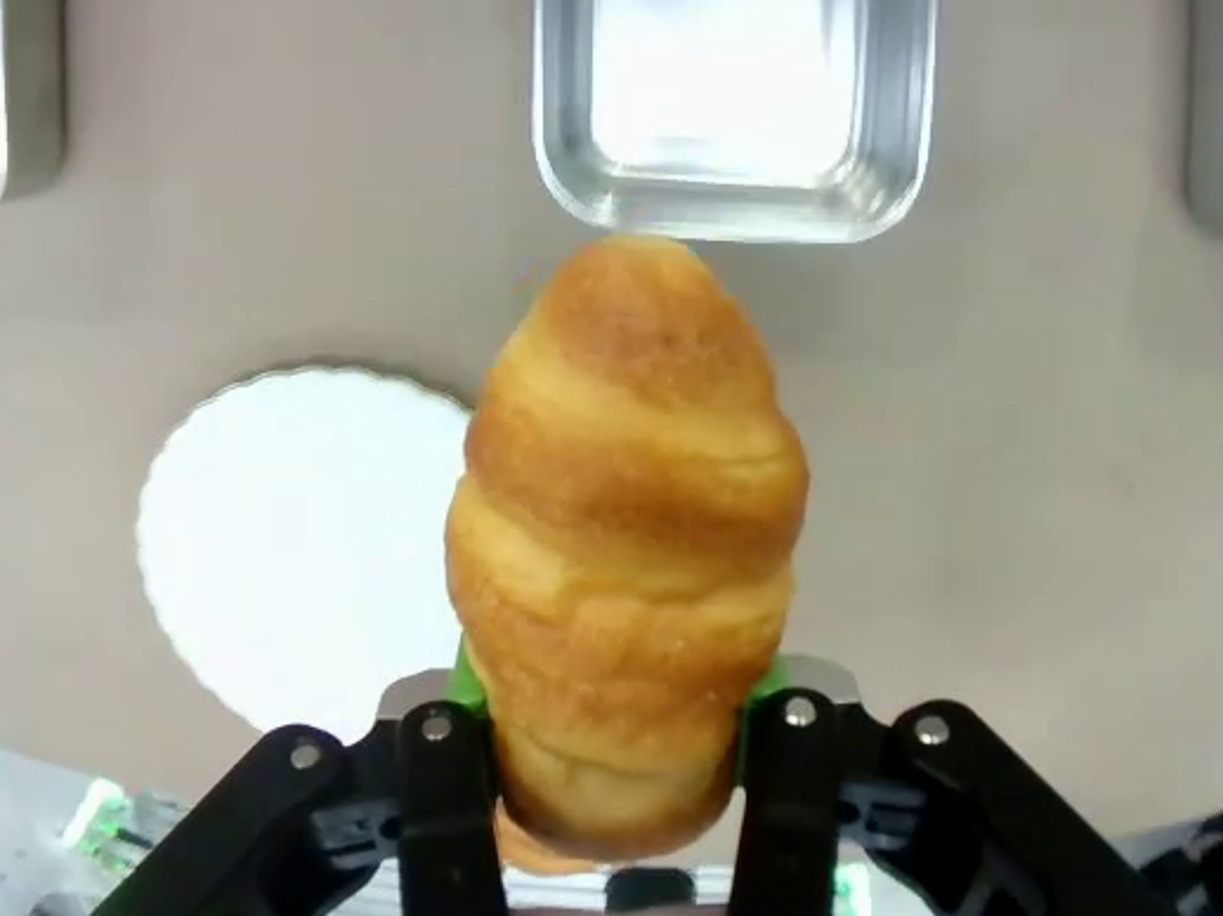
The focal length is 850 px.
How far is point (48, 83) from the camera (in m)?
0.299
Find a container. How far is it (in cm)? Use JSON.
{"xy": [733, 74], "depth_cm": 29.8}
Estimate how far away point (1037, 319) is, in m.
0.322
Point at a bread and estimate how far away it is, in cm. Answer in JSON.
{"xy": [629, 504], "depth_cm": 9.6}
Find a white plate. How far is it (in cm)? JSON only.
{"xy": [293, 508], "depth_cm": 36.9}
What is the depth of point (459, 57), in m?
0.306
